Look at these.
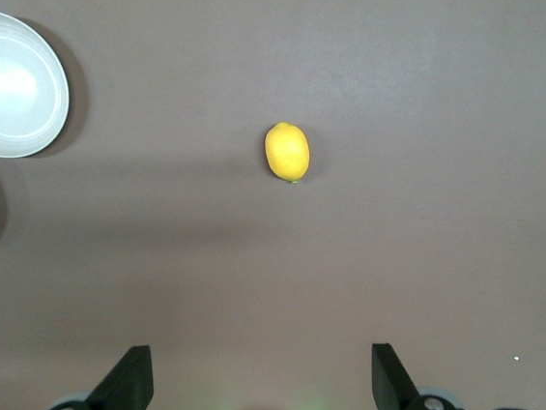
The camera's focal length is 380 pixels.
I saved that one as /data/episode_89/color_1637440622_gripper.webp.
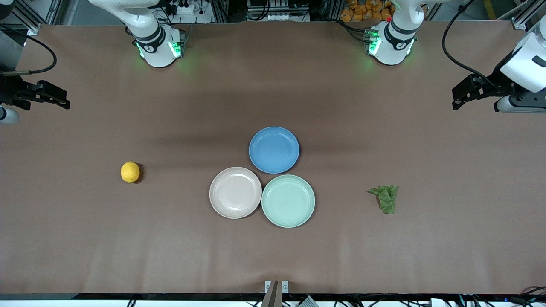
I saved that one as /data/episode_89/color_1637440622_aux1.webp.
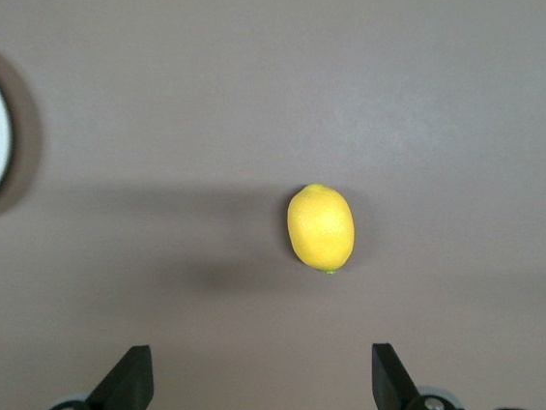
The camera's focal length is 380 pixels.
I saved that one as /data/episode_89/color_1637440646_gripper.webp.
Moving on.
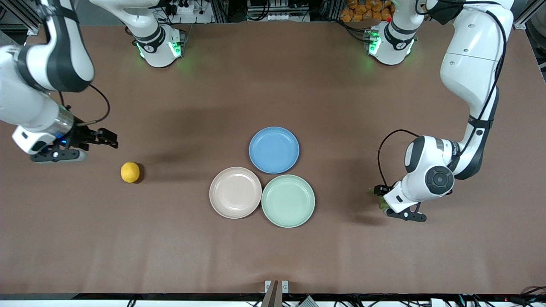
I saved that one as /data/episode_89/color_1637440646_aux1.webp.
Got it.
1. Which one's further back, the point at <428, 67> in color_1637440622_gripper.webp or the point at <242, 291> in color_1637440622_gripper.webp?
the point at <242, 291> in color_1637440622_gripper.webp
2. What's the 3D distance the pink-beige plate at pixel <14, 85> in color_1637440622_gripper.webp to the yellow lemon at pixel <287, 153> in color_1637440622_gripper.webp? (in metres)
0.416 metres
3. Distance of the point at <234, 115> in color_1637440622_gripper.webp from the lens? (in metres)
0.577 metres
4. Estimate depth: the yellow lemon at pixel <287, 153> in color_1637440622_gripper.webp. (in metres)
0.530 metres
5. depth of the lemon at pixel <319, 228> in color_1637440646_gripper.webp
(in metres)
0.344 metres
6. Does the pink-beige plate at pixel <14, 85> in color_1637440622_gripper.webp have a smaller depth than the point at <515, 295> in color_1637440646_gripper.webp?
no
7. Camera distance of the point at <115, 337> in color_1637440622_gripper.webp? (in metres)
0.674 metres
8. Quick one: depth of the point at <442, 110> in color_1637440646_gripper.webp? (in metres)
0.377 metres
